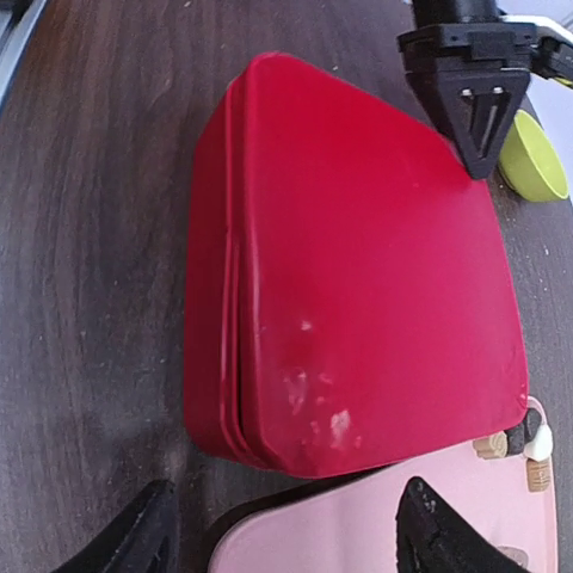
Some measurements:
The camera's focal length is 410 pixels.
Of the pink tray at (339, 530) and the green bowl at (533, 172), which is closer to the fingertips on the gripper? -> The pink tray.
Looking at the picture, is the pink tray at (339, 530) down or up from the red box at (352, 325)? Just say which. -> Down.
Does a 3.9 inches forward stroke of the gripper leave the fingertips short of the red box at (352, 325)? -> No.
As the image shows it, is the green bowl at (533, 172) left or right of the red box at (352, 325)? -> Right.
